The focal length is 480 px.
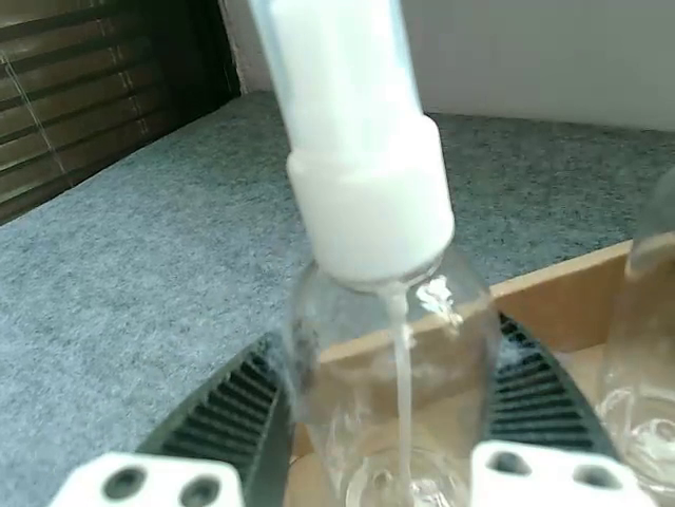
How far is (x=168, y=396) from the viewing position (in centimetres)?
19.4

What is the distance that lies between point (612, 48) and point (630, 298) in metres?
0.20

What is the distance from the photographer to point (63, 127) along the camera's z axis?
1.292ft

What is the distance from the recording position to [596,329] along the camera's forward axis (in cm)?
17.2

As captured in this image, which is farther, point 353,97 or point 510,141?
point 510,141

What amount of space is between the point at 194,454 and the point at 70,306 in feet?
0.67

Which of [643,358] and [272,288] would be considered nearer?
[643,358]

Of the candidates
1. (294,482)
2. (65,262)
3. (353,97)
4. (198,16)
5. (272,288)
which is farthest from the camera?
(198,16)

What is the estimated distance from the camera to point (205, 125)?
1.414 ft

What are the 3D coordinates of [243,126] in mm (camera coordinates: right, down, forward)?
(-82, -110, 415)

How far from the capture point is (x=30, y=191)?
1.252 ft

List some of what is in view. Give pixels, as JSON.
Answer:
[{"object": "clear bottle", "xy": [348, 318]}]

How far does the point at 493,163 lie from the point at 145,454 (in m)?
0.27

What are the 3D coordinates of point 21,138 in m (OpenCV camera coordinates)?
(-0.245, -0.088, 0.370)

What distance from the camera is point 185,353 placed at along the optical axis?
0.695 ft

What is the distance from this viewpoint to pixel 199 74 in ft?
1.50

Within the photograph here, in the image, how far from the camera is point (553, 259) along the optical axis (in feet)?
0.72

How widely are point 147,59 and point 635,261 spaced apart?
42.7 centimetres
